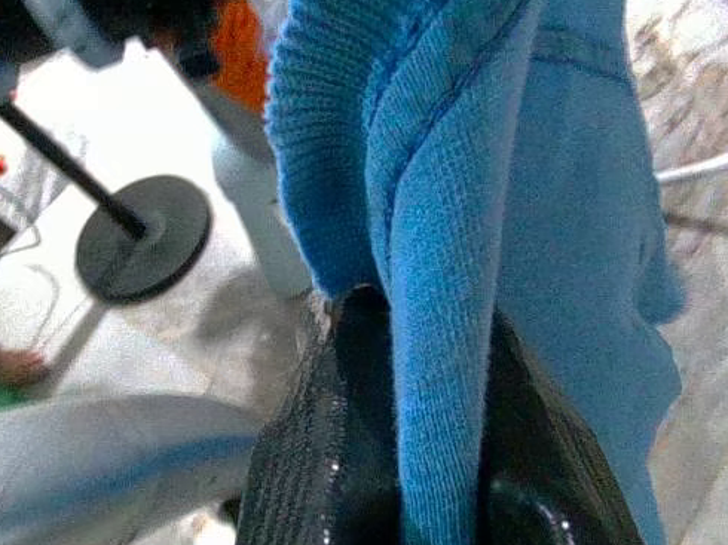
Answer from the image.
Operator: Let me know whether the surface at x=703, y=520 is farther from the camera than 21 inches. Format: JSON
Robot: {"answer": true}
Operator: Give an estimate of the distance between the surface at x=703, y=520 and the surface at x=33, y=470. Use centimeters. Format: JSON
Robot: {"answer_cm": 73.8}
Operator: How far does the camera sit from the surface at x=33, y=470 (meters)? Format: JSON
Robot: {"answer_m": 0.316}
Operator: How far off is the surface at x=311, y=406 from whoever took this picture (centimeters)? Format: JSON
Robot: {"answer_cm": 6.6}
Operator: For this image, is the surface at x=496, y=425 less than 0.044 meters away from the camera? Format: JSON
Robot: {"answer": false}
